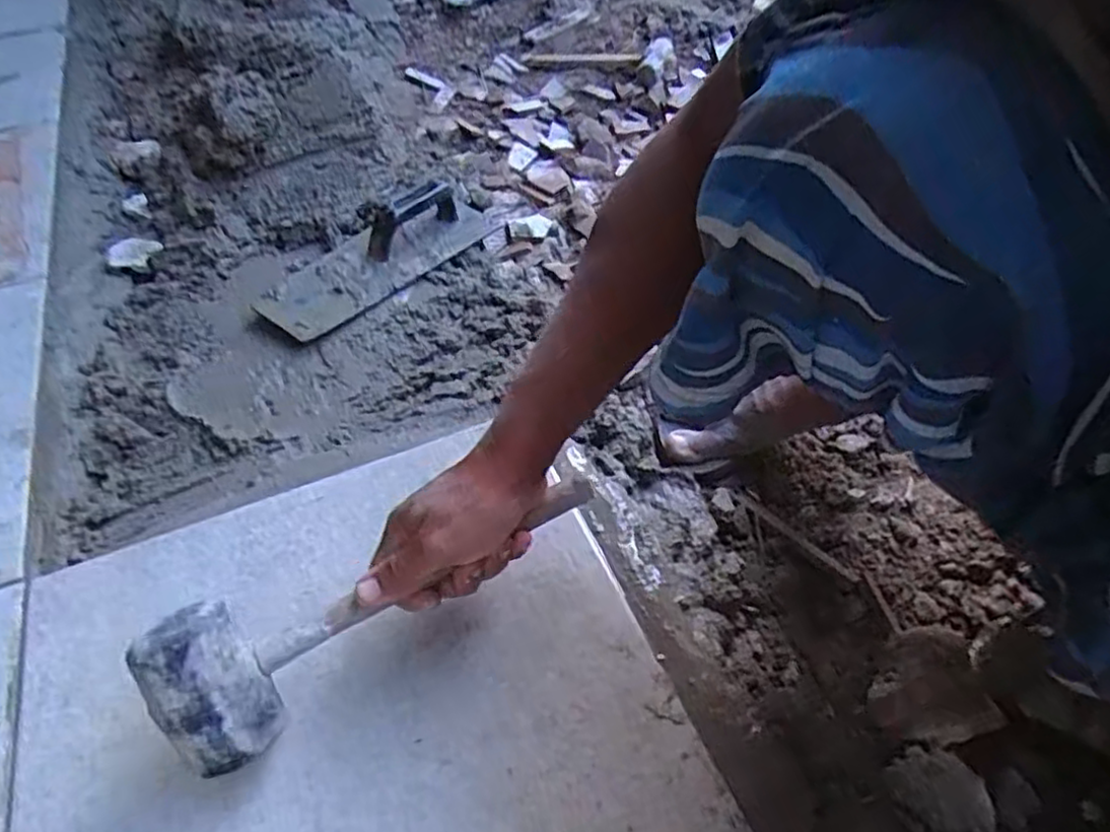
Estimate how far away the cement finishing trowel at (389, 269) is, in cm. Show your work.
Edge pixels: (270, 323), (463, 202)
True size ≈ 25.7 cm
Apparent size = √((463 − 270)² + (323 − 202)²) = 228 px
Focal length ≈ 700 px
Distance = focal length × true size / apparent size = 700 × 25.7 / 228 = 78.9 cm
